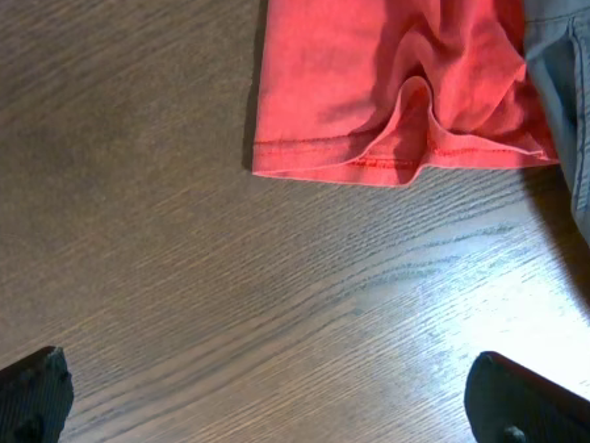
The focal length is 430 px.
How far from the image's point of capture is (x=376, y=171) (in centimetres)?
22.7

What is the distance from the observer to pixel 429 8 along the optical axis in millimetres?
210

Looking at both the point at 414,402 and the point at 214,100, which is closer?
the point at 214,100

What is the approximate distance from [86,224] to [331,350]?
0.15 metres

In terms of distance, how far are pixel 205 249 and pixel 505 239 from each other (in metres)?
0.17

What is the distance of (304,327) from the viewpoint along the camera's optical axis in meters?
0.24

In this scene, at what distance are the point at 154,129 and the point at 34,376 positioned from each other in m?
0.16

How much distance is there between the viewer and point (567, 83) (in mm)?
211

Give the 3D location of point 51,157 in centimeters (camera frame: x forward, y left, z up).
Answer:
(21.1, 12.5, 3.3)

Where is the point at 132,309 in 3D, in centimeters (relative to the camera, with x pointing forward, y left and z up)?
(22.5, 8.8, -4.7)

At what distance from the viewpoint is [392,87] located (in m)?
0.22

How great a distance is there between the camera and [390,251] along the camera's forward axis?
23.7cm

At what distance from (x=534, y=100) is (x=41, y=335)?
0.29 m

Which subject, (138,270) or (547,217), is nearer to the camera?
(138,270)

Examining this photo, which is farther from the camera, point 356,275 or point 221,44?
point 356,275

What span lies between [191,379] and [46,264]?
3.91 inches

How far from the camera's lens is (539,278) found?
248 millimetres

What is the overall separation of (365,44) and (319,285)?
128 mm

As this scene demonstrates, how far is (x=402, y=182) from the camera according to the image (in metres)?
0.23

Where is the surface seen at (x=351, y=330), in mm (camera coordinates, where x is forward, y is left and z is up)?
(240, -31, -60)

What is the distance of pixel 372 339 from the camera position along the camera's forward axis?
24.2 cm
